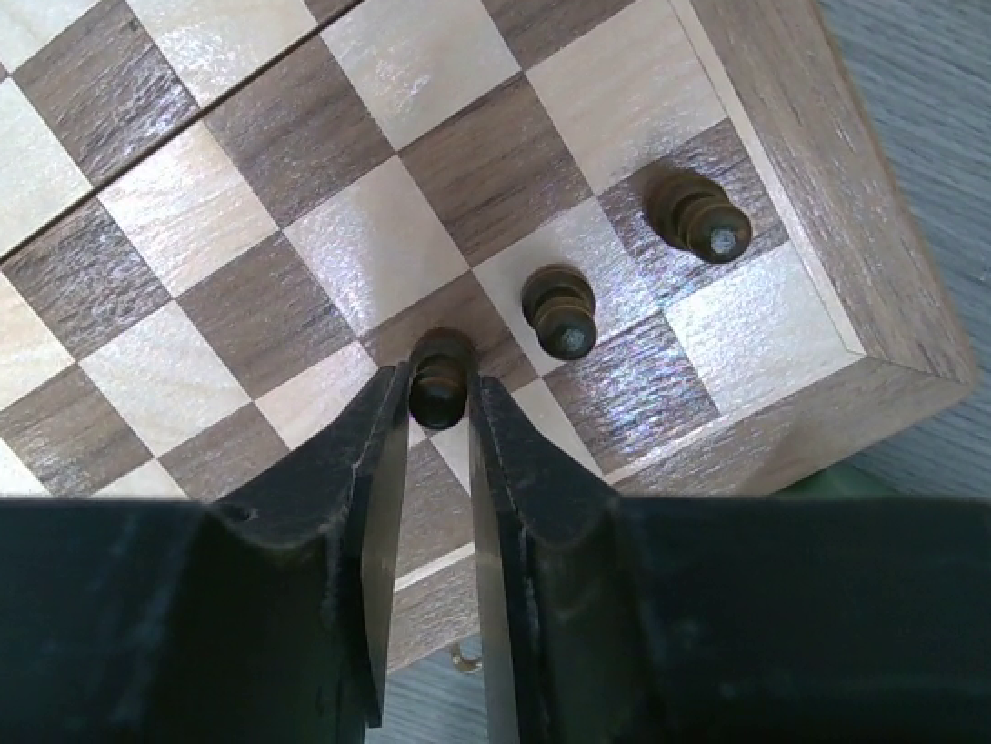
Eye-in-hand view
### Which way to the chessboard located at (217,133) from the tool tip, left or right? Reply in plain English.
For the chessboard, it's left.

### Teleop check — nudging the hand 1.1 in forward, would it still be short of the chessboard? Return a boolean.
True

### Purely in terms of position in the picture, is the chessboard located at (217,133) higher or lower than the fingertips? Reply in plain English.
The chessboard located at (217,133) is higher in the picture.

